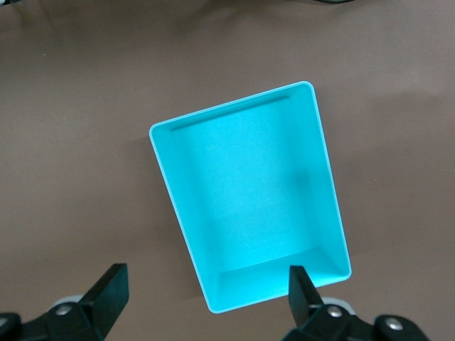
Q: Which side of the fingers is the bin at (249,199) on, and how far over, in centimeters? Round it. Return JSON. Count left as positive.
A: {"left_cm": -5}
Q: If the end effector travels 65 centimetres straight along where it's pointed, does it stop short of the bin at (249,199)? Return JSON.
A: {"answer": false}
